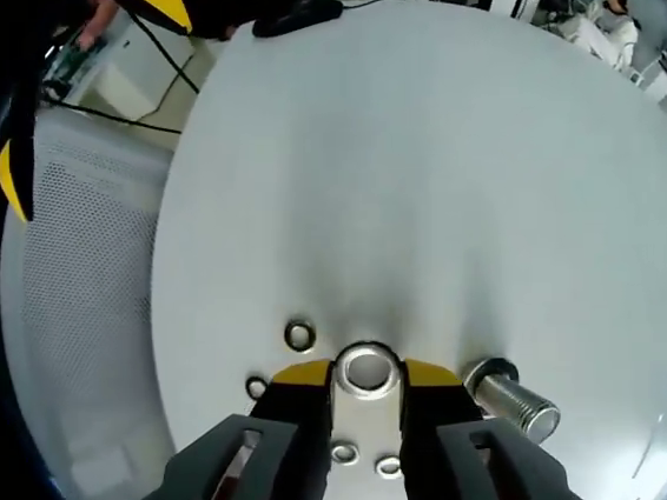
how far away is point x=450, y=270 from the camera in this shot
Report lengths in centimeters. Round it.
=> 13 cm
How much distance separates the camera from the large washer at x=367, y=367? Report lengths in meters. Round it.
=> 0.12 m
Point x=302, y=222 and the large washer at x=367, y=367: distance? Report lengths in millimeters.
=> 90 mm
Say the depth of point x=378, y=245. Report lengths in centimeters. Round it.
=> 14 cm
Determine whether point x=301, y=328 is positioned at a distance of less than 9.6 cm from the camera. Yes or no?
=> no
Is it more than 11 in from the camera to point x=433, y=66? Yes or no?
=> no
